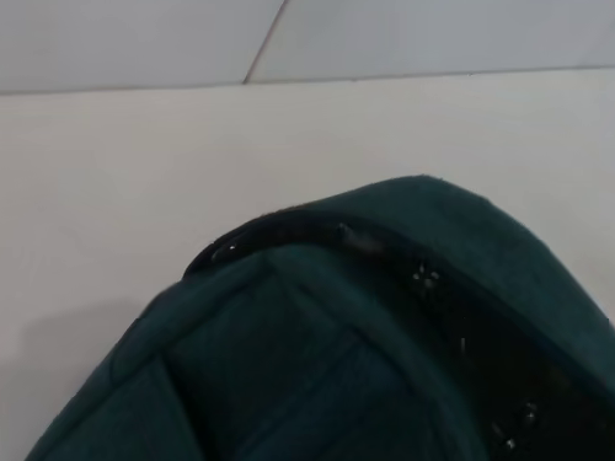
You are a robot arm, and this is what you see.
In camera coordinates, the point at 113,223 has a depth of thirty-nine centimetres.
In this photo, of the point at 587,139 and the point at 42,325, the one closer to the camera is the point at 42,325.
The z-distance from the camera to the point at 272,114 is fifty centimetres.
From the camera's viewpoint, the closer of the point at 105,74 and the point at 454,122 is the point at 105,74.
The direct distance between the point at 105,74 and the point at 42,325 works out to sixteen centimetres.
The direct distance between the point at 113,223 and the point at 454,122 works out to thirty-one centimetres.
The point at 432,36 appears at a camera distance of fifty-six centimetres.
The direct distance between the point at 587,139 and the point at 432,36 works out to twenty centimetres.
